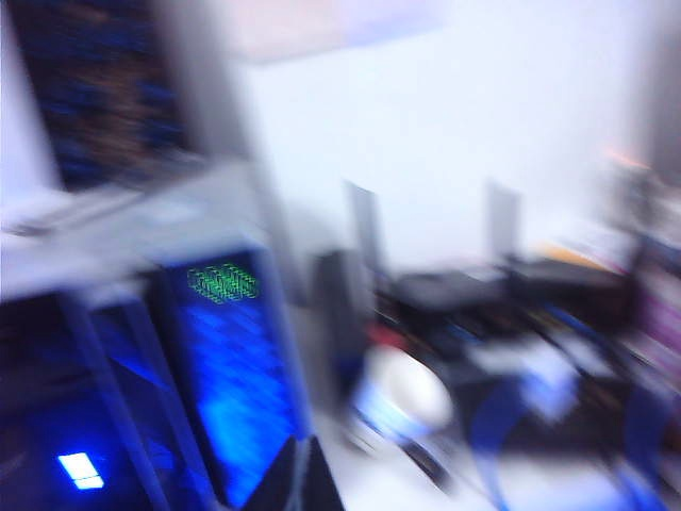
remaining fingertip advance to the green display at (226, 282): 23 cm.
the green display at (226, 282) side relative to gripper (left/right): Left.
